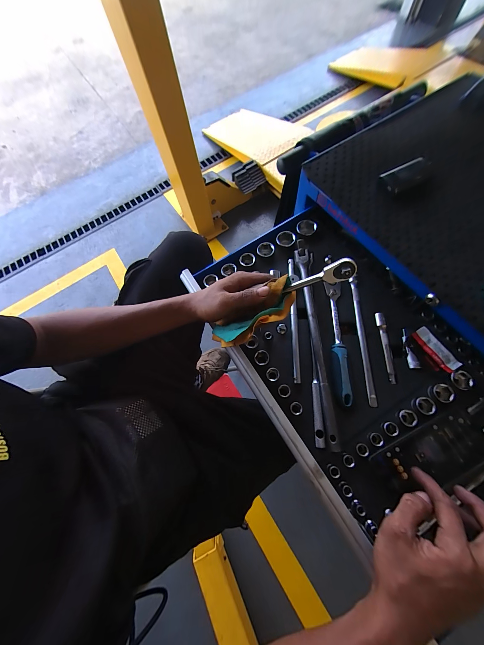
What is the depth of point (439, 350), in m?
0.384
